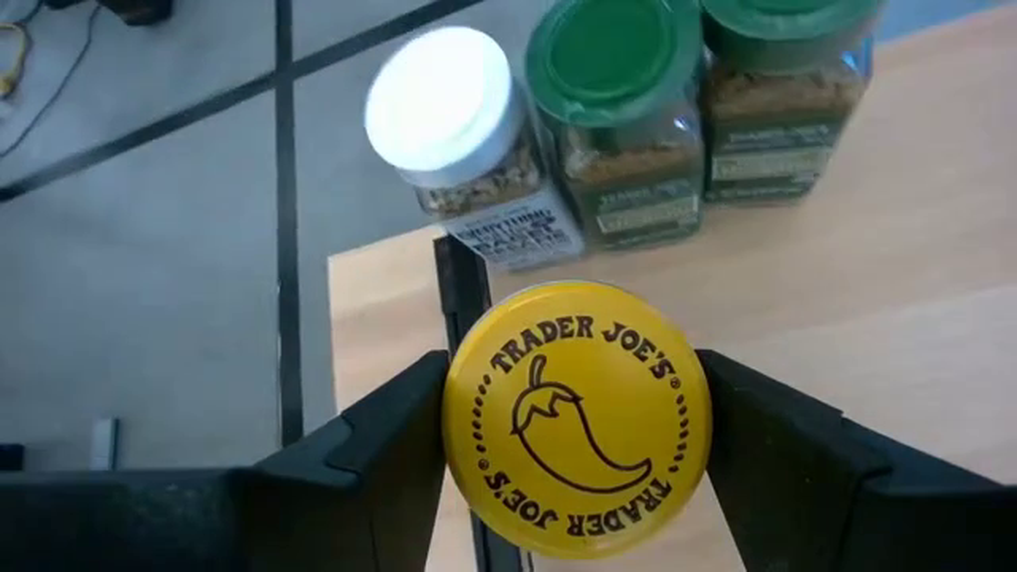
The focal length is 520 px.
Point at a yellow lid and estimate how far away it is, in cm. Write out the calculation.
Pixel: (577, 426)
Opposite edges: (444, 419), (711, 419)
Size in the image = 711 - 444 = 267 px
True size ≈ 4.5 cm
Distance = focal length · true size / size in the image = 520 · 4.5 / 267 = 8.8 cm
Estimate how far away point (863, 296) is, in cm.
18.9
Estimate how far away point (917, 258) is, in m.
0.185
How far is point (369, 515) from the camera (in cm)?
6.2
